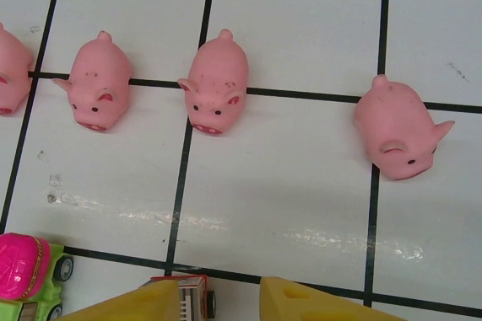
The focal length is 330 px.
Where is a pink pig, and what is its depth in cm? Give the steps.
Position in the image: (400, 133)
Opposite edges: (358, 101), (432, 158)
Size in pixels = √((432 − 358)² + (158 − 101)²) = 93 px
Real size ≈ 4.2 cm
Distance = focal length × real size ÷ size in pixels = 330 × 4.2 ÷ 93 = 14.9 cm
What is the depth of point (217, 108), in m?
0.161
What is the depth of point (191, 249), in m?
0.175
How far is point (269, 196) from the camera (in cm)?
17.5
